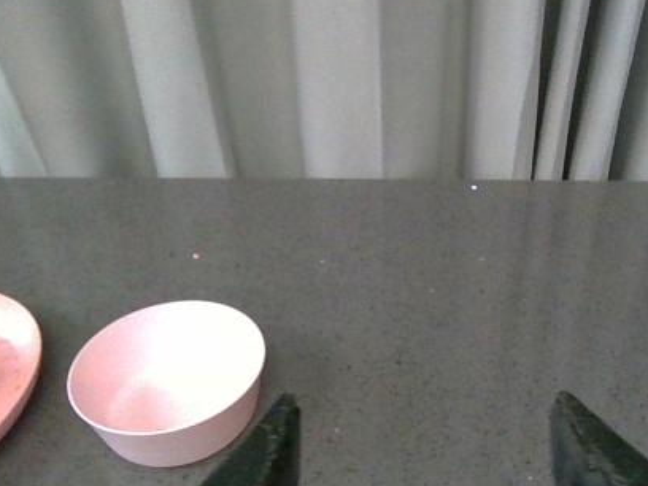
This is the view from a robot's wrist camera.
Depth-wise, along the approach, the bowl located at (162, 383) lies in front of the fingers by 26 cm.
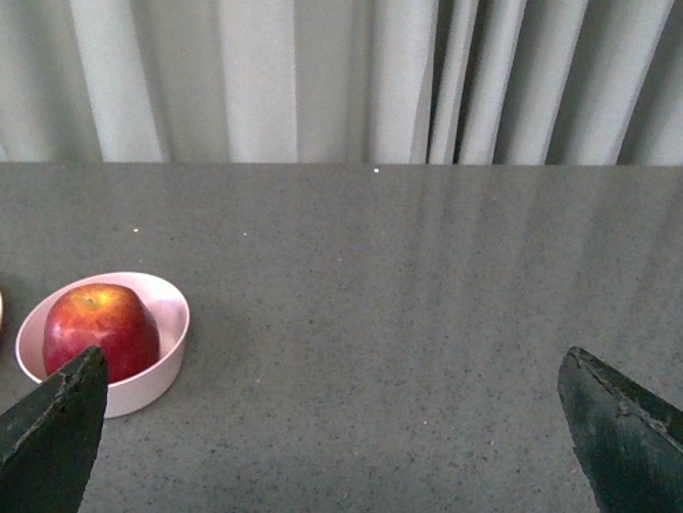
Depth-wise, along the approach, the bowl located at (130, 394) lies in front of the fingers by 19 cm.
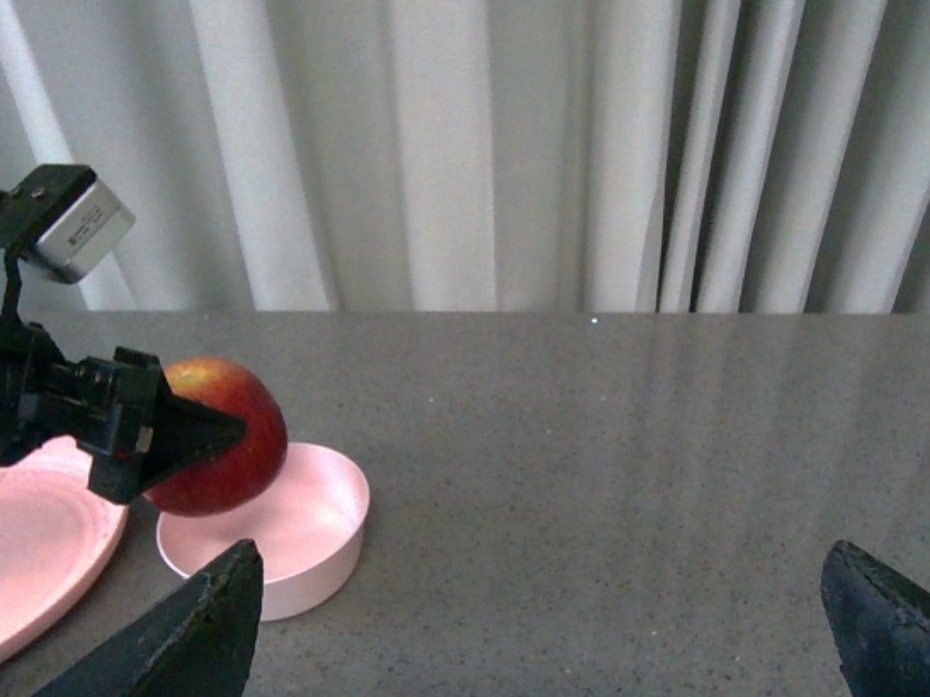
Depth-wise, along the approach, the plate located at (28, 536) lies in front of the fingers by 25 cm.
